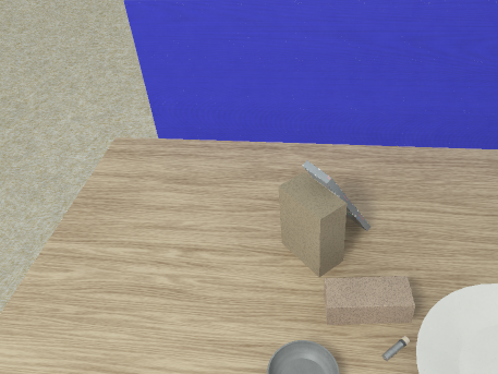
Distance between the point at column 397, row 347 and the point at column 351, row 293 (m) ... 0.09 m
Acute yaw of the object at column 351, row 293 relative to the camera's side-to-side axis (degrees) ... 2°
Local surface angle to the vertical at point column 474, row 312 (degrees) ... 71°
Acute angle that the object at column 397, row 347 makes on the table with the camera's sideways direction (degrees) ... 35°
